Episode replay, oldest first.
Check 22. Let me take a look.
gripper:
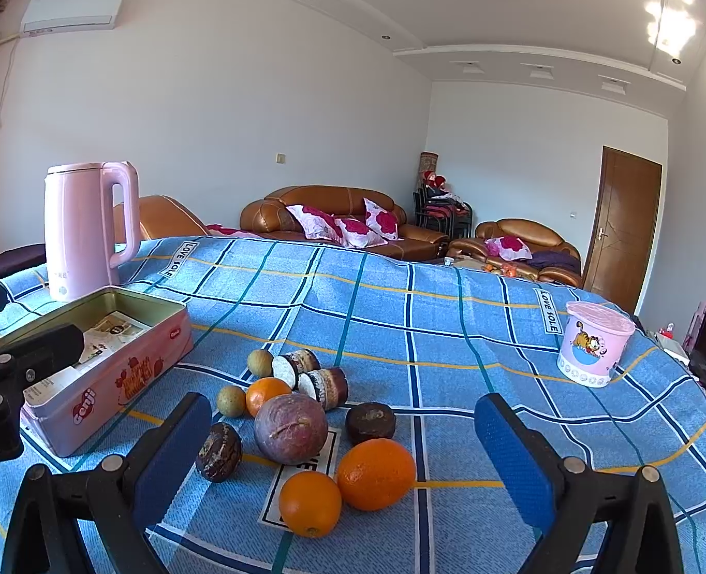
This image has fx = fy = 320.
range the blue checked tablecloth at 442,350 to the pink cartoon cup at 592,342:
19.0 cm
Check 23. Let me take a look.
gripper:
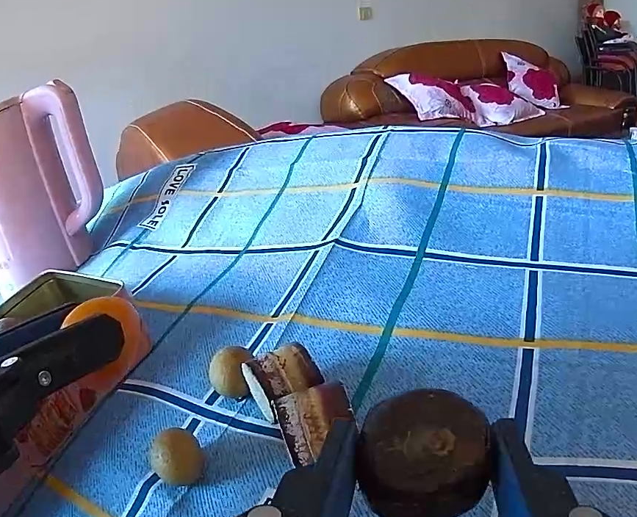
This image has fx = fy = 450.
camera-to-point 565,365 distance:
19.0 cm
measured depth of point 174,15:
206.4 cm
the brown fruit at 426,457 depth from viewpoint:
9.3 cm
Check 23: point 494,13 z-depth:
295.7 cm
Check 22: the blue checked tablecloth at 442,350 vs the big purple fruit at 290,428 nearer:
The big purple fruit
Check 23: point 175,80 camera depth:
218.7 cm
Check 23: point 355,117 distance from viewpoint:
235.7 cm
